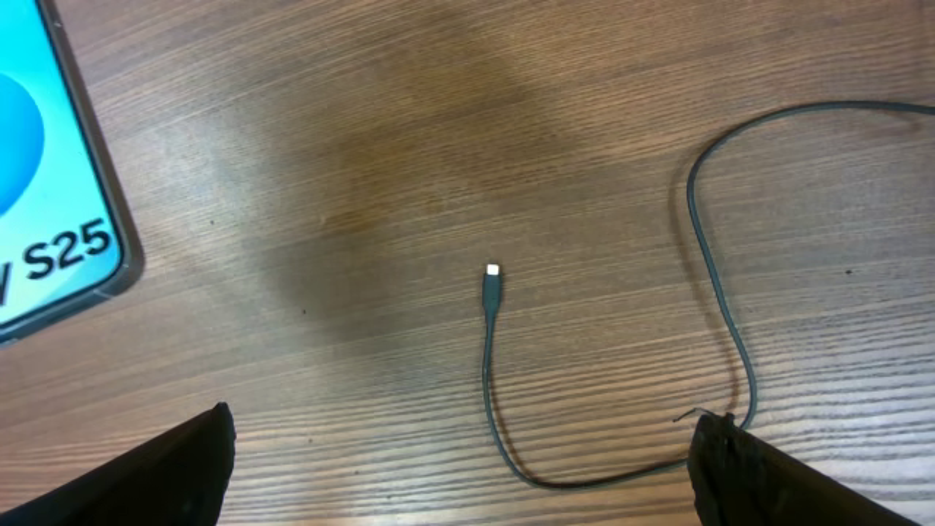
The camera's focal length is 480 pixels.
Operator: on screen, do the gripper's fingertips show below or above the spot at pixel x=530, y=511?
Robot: above
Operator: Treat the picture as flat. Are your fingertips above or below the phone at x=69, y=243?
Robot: below
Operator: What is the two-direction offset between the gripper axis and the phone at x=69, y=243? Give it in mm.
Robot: 306 mm to the left, then 67 mm down
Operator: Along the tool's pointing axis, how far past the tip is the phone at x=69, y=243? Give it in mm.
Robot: roughly 262 mm
